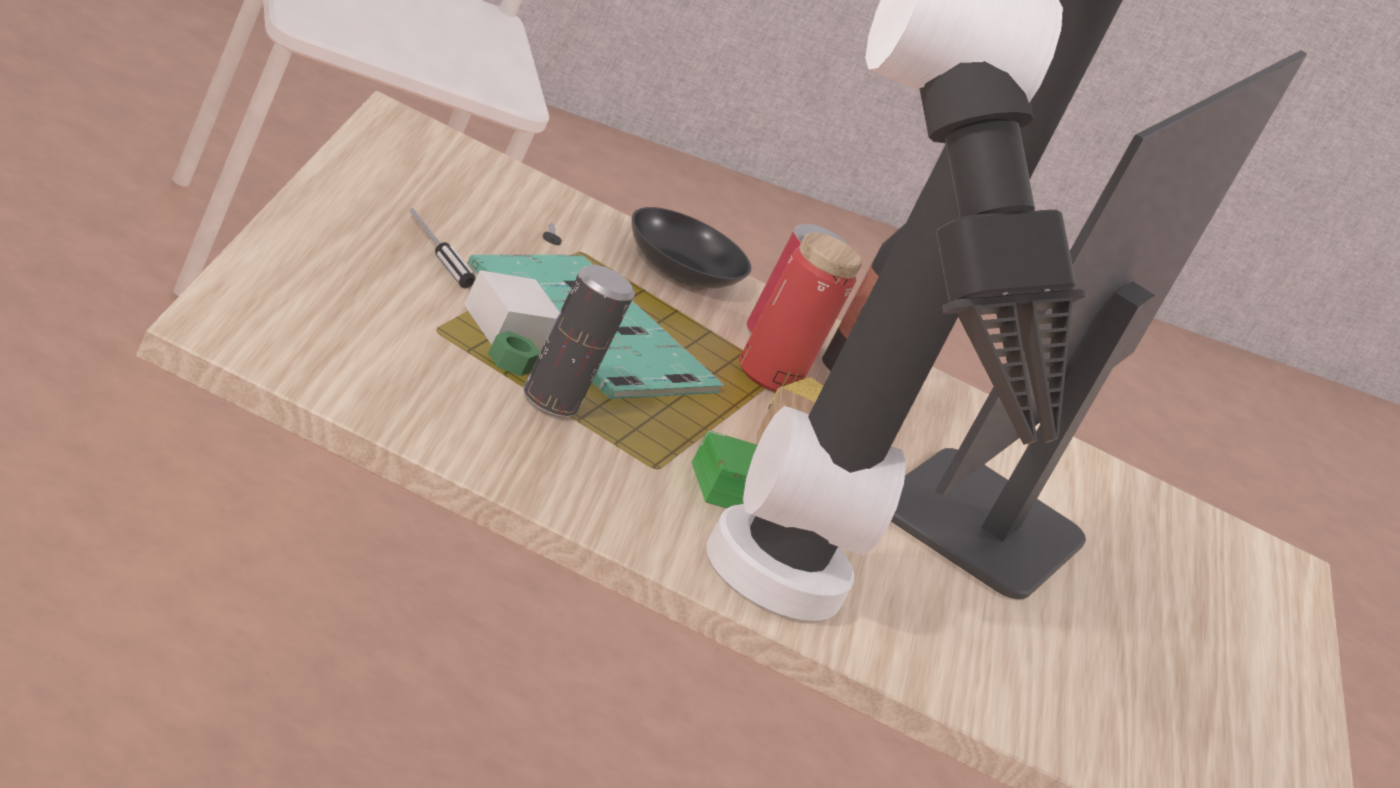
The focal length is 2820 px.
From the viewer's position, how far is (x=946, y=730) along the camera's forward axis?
2353 mm

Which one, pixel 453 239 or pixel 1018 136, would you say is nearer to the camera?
pixel 1018 136

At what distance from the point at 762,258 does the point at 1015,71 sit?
3.40 meters

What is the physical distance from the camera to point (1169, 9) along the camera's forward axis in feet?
18.65

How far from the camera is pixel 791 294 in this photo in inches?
107.17

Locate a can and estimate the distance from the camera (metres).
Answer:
[578,341], 2.476 metres

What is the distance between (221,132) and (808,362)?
2.27 metres

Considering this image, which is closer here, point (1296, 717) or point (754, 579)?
point (754, 579)

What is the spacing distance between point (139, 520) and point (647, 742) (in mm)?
725

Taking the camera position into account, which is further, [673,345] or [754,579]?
[673,345]

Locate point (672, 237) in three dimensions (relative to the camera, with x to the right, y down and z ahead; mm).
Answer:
(-29, -165, 2965)

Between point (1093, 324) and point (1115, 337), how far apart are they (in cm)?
2.4

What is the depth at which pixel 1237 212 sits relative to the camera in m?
5.96

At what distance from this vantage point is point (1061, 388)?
1.96 metres

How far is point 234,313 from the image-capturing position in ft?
7.94

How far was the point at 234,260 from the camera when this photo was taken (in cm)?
250.6

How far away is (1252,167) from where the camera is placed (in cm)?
590.5

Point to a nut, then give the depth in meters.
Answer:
(514, 353), 2.543 meters

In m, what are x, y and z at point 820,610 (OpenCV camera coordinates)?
(0.102, 0.184, 2.390)
